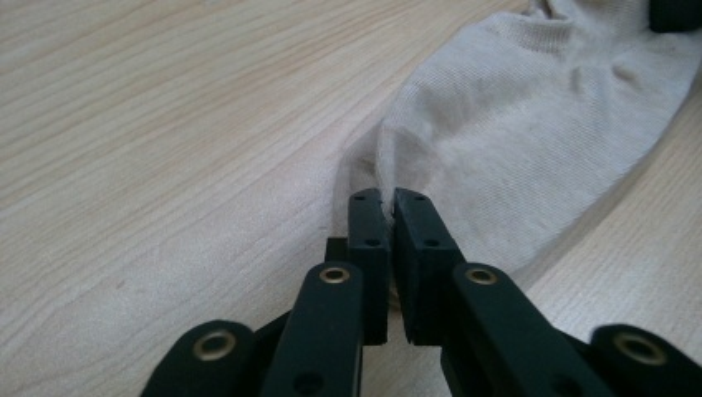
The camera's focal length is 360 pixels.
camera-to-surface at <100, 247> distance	12.0 cm
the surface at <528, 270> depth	10.9 cm
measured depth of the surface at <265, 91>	15.4 cm
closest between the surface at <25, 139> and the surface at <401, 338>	The surface at <401, 338>
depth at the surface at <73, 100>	14.6 cm
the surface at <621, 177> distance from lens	13.3 cm
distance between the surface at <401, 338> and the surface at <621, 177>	10.2 cm
